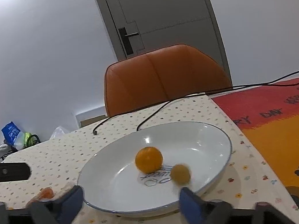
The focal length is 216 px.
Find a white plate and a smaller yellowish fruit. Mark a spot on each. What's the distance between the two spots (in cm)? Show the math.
White plate: at (210, 138), depth ≈ 29.2 cm
Smaller yellowish fruit: at (180, 173), depth ≈ 25.2 cm
Offset in the image plane ≈ 6.8 cm
Depth offset = 29.2 - 25.2 = 4.0 cm
Straight-line distance = sqrt(offset in the image plane^2 + depth offset^2) = sqrt(6.8^2 + 4.0^2) = 7.9 cm
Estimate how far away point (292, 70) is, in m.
0.770
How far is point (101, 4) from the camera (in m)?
1.526
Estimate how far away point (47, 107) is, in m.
1.923
